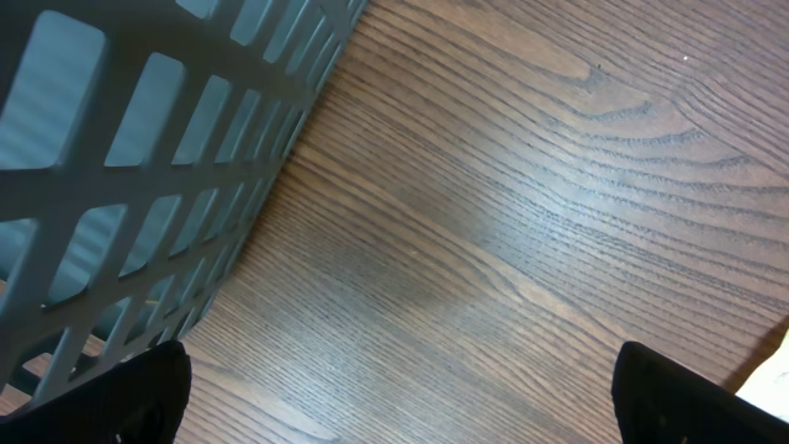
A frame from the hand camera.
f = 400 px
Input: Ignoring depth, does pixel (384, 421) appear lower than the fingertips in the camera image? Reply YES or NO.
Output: YES.
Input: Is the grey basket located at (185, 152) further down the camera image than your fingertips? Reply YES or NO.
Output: NO.
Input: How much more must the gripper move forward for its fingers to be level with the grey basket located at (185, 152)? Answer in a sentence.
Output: Projected onto the approach axis, the distance from the fingertips to the grey basket located at (185, 152) comes to 5.0 centimeters.
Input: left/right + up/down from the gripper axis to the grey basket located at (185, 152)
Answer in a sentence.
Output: The gripper should go 6.5 centimeters to the left and 3.8 centimeters up.
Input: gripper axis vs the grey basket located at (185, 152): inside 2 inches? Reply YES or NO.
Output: NO.
